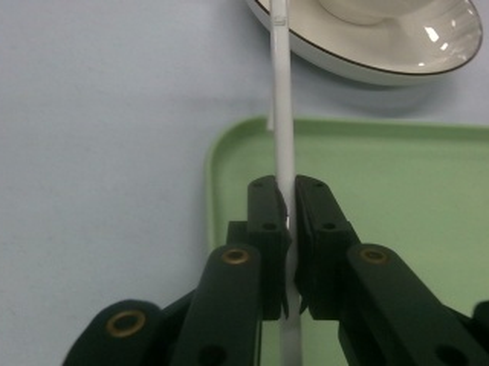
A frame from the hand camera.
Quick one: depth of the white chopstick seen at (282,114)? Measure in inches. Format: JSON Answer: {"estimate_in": 4.2}
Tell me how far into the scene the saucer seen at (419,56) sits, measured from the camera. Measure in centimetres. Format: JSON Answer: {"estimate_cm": 23.2}
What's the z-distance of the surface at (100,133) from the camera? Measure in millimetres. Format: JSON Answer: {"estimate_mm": 160}
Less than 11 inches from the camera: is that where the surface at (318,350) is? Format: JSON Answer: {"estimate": true}
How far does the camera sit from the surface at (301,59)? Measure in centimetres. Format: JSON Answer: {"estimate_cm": 21.5}
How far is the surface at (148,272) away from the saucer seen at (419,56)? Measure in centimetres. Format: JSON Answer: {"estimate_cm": 22.8}
